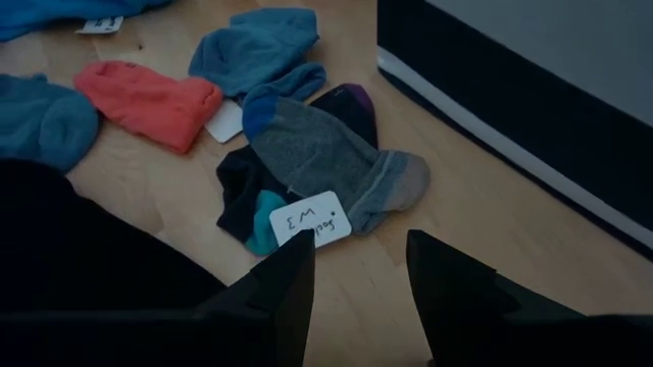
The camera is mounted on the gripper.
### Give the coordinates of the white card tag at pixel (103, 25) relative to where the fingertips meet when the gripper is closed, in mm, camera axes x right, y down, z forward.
(-245, -182, 232)

